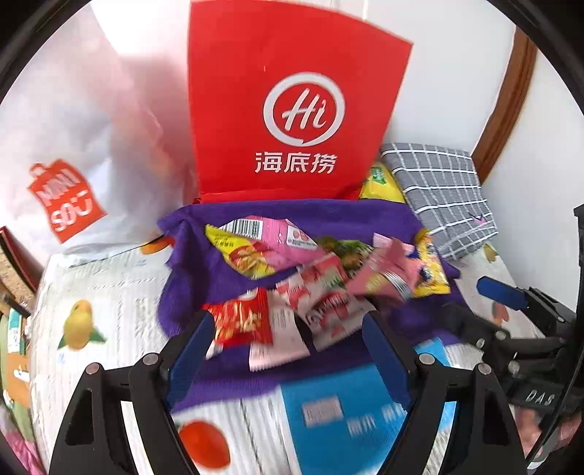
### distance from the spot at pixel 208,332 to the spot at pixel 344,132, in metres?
0.232 m.

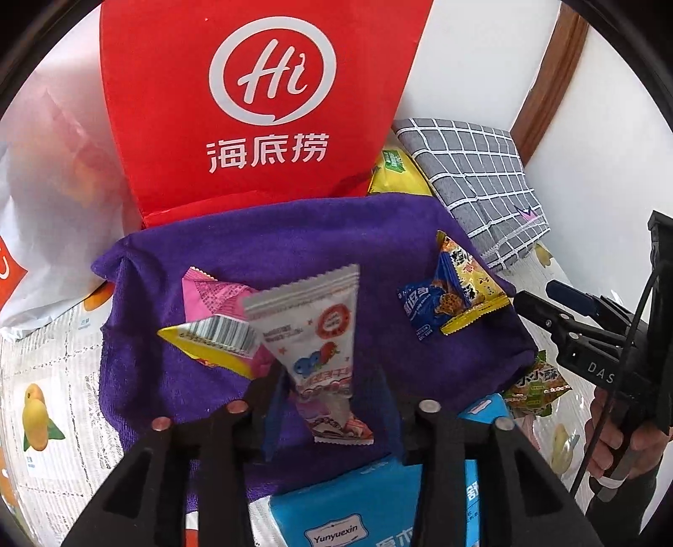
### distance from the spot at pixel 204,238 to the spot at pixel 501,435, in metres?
0.232 m.

